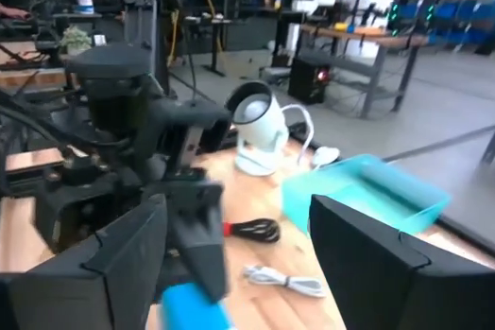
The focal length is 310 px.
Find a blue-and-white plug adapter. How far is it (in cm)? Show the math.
Location: (190, 314)
Opposite edges: (162, 306), (222, 306)
Apparent span = 222 − 162 = 60 px
True span ≈ 3.2 cm
Depth = focal length × true span / apparent span = 310 × 3.2 / 60 = 16.5 cm
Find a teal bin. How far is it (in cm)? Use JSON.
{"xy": [366, 183], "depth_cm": 68.7}
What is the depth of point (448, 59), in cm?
523.2
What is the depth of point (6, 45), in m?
1.810
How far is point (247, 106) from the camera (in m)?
0.656
